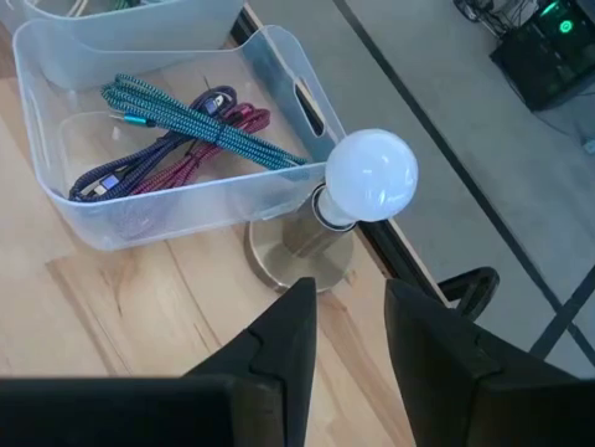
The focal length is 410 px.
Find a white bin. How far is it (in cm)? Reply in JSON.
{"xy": [242, 193], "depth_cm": 27.4}
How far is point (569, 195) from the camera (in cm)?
226.9
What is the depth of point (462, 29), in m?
2.513
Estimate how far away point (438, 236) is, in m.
1.678
